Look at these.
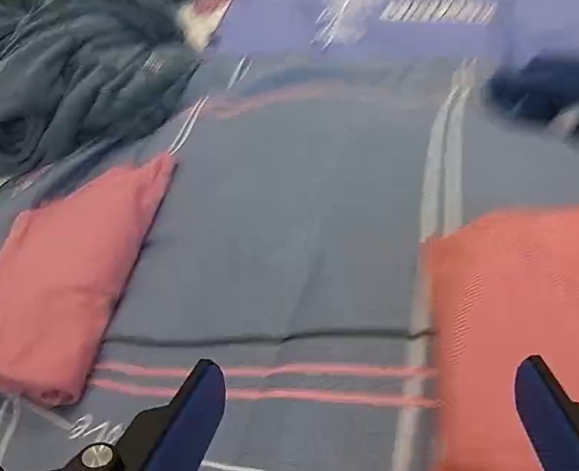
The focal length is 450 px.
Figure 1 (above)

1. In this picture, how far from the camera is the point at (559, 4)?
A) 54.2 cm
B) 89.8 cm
A
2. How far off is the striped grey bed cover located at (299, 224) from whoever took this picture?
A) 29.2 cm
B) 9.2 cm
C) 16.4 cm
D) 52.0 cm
A
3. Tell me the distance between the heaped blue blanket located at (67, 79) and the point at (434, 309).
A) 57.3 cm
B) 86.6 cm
A
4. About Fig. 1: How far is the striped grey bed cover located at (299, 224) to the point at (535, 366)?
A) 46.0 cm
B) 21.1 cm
B
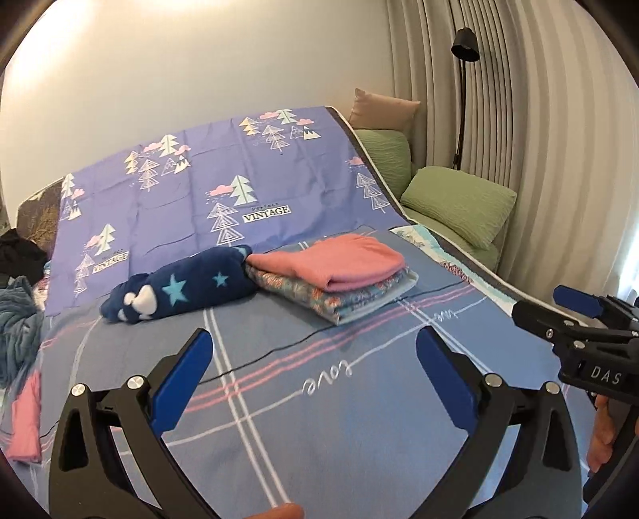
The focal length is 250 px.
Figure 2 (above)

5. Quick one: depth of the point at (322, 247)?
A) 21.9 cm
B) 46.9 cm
B
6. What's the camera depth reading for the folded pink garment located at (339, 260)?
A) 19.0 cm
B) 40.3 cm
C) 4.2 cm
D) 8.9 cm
B
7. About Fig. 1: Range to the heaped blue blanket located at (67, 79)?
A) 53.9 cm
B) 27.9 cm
A
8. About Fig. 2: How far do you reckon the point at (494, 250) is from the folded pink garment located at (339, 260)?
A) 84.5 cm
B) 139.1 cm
A
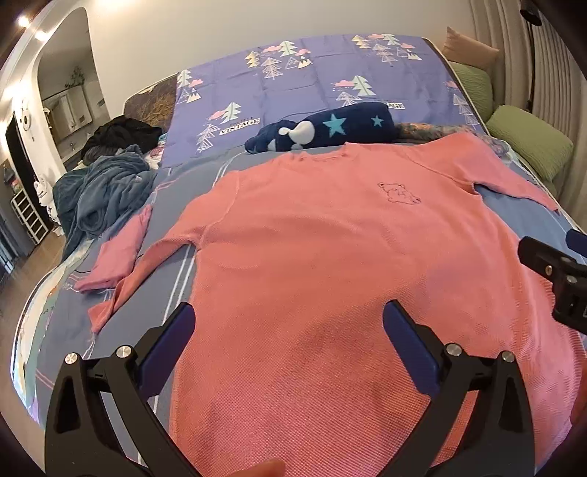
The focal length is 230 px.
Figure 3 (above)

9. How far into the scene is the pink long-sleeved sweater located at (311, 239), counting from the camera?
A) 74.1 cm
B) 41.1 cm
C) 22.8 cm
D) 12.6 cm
C
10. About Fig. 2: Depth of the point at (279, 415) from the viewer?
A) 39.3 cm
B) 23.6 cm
B
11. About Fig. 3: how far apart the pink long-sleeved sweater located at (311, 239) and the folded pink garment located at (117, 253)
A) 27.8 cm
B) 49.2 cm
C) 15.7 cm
B
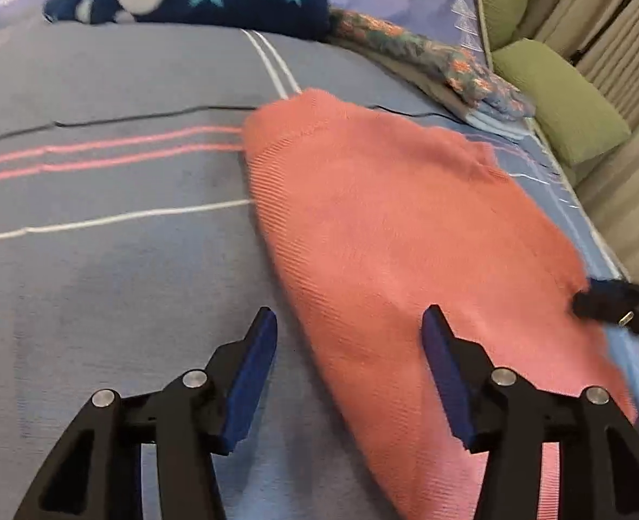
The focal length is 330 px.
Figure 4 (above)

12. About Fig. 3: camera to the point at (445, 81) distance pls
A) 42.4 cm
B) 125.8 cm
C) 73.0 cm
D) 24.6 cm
C
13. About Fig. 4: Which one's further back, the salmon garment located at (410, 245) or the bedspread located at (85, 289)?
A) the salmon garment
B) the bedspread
A
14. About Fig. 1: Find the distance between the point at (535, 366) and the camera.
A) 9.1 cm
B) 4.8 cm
A
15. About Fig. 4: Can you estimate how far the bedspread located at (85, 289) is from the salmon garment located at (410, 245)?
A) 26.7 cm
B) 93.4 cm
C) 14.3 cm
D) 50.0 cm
C
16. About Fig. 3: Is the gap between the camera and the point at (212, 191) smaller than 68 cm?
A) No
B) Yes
B
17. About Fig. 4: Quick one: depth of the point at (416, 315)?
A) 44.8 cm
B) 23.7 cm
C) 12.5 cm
C
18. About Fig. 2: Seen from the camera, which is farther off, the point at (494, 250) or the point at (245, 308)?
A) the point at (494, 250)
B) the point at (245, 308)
A
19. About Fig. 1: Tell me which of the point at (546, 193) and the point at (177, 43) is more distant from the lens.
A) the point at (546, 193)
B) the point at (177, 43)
B
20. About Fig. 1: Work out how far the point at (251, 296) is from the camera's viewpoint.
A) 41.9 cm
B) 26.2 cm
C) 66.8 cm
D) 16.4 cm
B
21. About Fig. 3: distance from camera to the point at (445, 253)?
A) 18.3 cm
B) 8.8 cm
A
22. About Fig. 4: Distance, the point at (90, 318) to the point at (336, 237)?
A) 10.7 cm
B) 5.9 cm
A
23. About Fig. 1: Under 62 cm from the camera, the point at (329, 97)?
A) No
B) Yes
B
